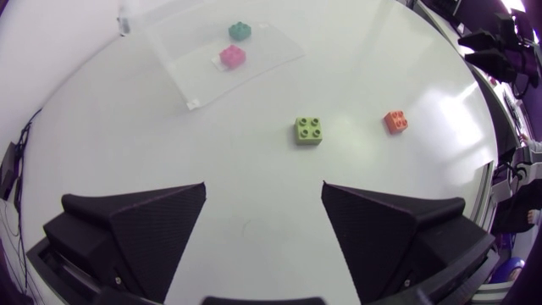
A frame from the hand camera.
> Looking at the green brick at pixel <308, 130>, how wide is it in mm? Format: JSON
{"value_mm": 34}
